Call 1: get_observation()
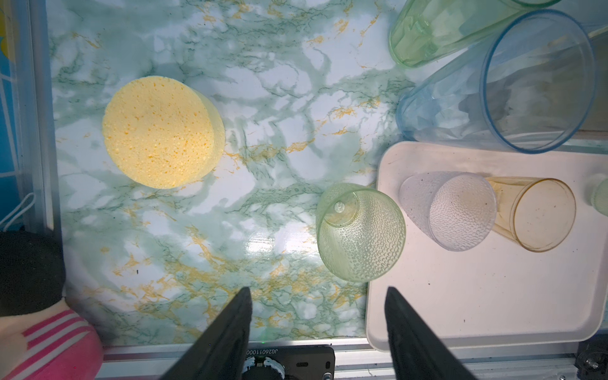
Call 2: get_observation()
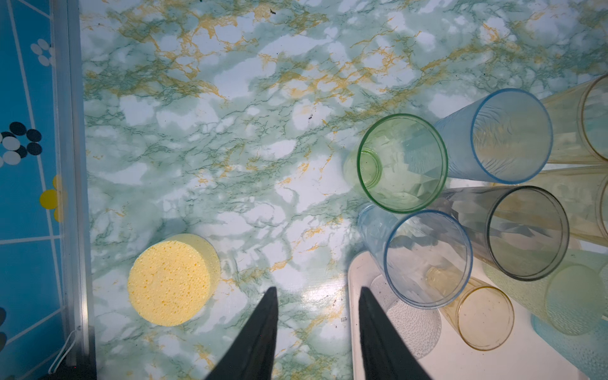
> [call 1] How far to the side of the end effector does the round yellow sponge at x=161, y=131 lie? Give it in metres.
0.15 meters to the left
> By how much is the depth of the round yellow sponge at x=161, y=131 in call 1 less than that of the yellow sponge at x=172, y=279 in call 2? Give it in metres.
0.07 meters
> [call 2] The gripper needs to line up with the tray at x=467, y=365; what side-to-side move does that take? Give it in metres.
0.24 meters to the right
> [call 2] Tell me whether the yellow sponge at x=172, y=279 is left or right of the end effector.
left
